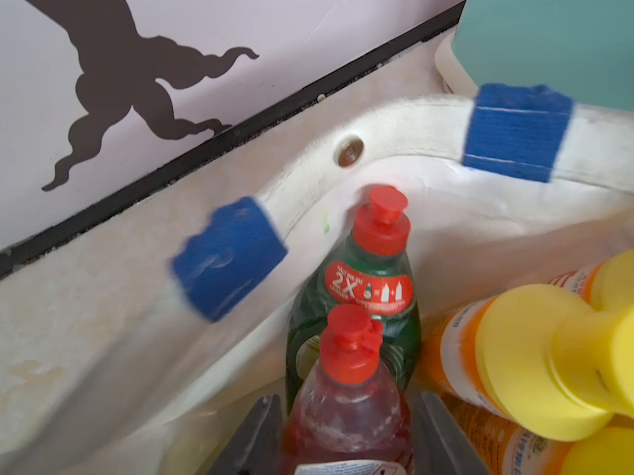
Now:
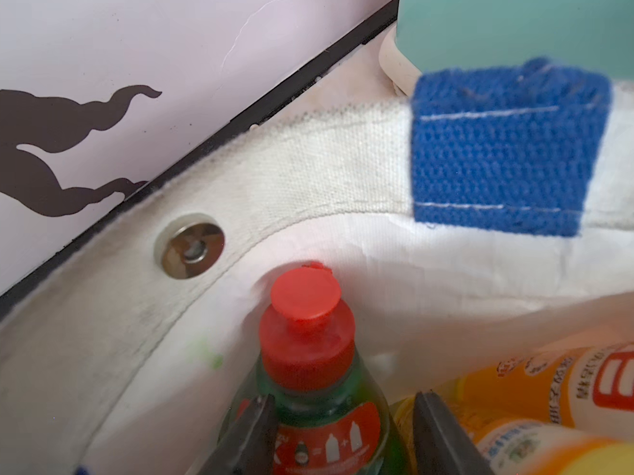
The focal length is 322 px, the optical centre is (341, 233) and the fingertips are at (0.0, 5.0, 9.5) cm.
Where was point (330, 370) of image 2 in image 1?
[392, 246]
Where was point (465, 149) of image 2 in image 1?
[497, 127]
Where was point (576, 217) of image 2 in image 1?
[550, 171]
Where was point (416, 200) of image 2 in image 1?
[465, 153]
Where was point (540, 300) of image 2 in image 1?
[524, 223]
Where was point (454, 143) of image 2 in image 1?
[492, 123]
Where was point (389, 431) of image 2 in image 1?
[414, 305]
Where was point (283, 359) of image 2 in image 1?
[369, 232]
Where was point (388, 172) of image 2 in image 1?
[453, 134]
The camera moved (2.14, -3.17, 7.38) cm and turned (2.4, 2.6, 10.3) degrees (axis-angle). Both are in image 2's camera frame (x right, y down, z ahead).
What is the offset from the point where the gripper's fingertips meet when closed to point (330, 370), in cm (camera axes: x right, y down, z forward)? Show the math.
In image 1: (392, 246)
Lens distortion: small
With the camera's turn undone = (392, 246) rotated by (-2.4, -2.6, -10.3) degrees = (380, 251)
Parallax in y = 251 - 370 = -119 px
Pixels from centre = 251 - 233 = 18 px
Depth = (focal length * move down - pixels from centre * move ahead) / parallax = (322 * (-3.17) - 18 * 7.38) / (-119) = (-1020.74 - 132.84) / (-119) = -1153.58 / (-119) = 9.7 cm
Right of the camera ~ -0.3 cm
Down from the camera ~ 3.9 cm
From the fingertips = (right, down, depth) - fingertips = (-0.3, 3.9, 9.7) - (0.0, 5.0, 9.5) = (-0.3, -1.1, 0.2) cm
Between the fingers? maybe
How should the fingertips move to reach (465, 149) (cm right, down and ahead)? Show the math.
In image 1: (497, 127)
Lens distortion: small, but non-square pixels can throw off triangulation
Depth by eye ~ 8.0 cm
Right of the camera ~ 3.1 cm
Down from the camera ~ -1.9 cm
From the fingertips = (right, down, depth) - fingertips = (3.1, -1.9, 8.0) - (0.0, 5.0, 9.5) = (3.1, -6.9, -1.5) cm
Between the fingers? no
